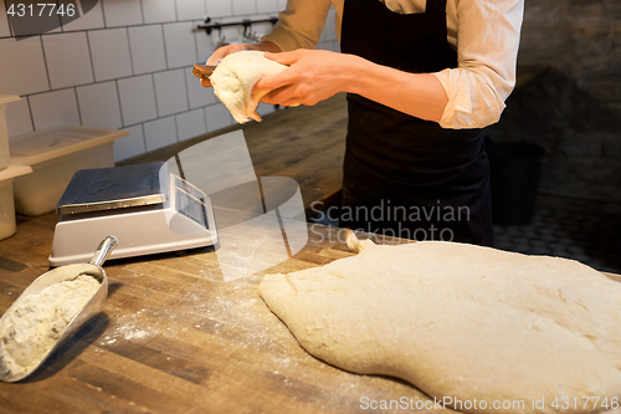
The camera sees the black trash bin at a depth of 2.55 meters.
The camera sees the kitchen scale at a depth of 1.16 meters.
The camera sees the dough with flour dusting at pixel (x=242, y=82) at a depth of 1.02 meters.
The camera sees the white container at pixel (x=57, y=162) at a depth of 1.45 meters.
The camera sees the surface at (x=174, y=345) at a depth of 0.96 meters.
The camera sees the surface at (x=570, y=224) at a depth of 2.66 meters.
Relative to the camera, the surface at (x=511, y=321) sits at a depth of 0.91 meters.
The surface at (x=396, y=164) appears at a camera distance of 1.42 meters.
